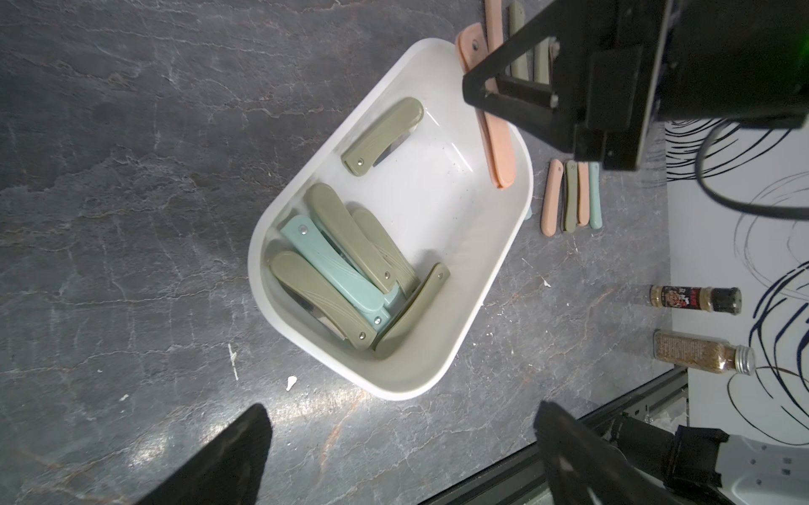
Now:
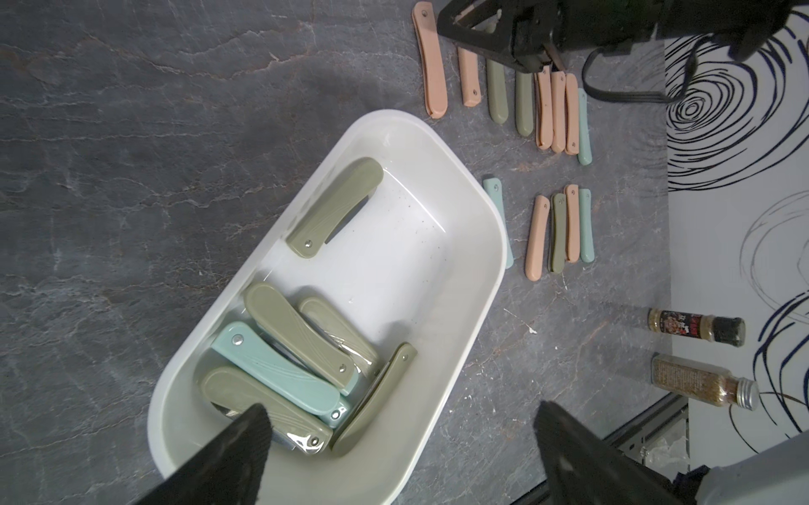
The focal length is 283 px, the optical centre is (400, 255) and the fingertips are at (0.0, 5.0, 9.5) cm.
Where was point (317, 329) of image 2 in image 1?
[367, 236]
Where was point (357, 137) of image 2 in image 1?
[403, 72]
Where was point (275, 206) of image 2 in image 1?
[332, 127]
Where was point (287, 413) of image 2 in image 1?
[341, 304]
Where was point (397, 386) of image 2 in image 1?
[432, 302]
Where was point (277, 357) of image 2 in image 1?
[334, 253]
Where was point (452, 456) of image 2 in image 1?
[475, 387]
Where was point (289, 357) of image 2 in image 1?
[344, 255]
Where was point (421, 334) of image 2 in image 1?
[452, 262]
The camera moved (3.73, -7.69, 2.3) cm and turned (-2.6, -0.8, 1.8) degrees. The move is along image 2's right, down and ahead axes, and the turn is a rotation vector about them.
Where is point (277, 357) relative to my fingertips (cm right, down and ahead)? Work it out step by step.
Same point in image 1: (334, 253)
Lens distortion: small
Without the rotation = (334, 253) rotated by (2.6, 0.8, -1.8) degrees = (338, 242)
Parallax in y = 242 - 357 = -115 px
Pixels from centre = 242 - 255 = -13 px
Depth = (focal length × move down - pixels from centre × move ahead) / parallax = (283 × (-7.69) - (-13) × 2.3) / (-115) = (-2176.27 - (-29.9)) / (-115) = -2146.37 / (-115) = 18.7 cm
Right of the camera ≈ -8.1 cm
Down from the camera ≈ 6.4 cm
Offset = (right, down, depth) - fingertips = (-8.1, 6.4, 18.7) - (0.0, 5.0, 9.5) = (-8.1, 1.4, 9.2) cm
Between the fingers? no
